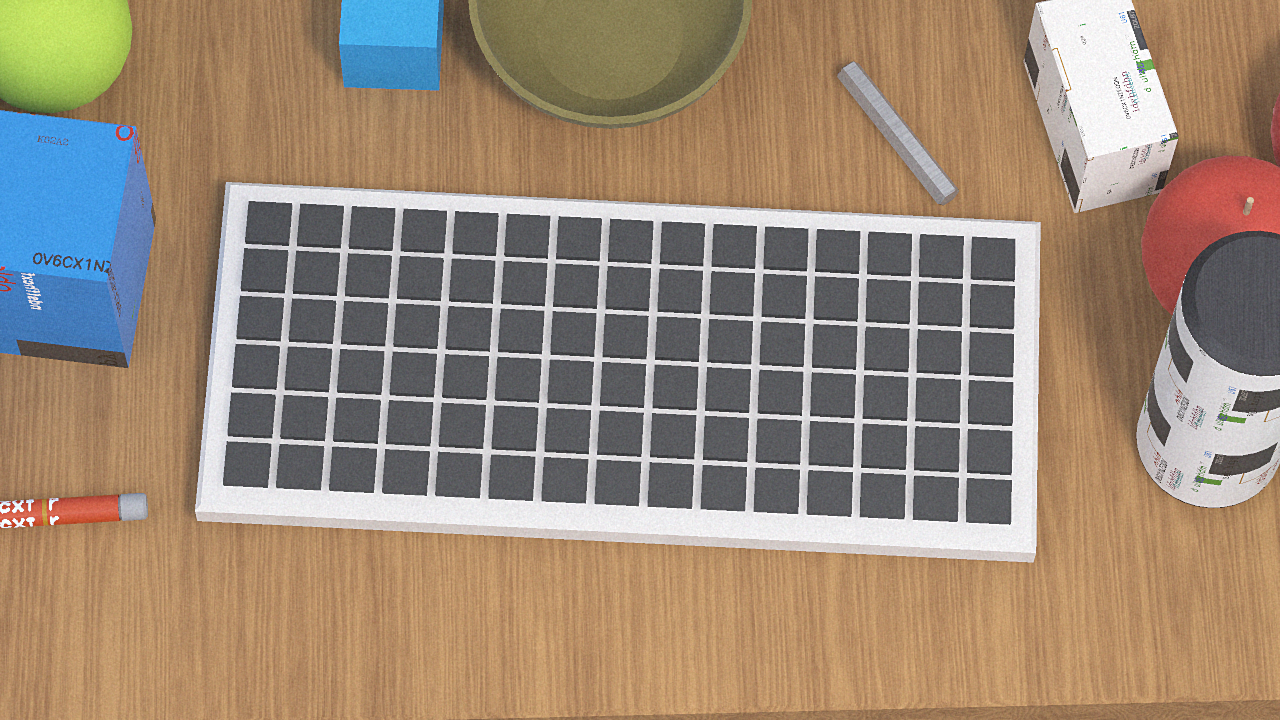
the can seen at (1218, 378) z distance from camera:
1.44 m
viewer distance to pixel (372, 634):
1.53 m
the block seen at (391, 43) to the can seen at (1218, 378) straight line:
0.34 m
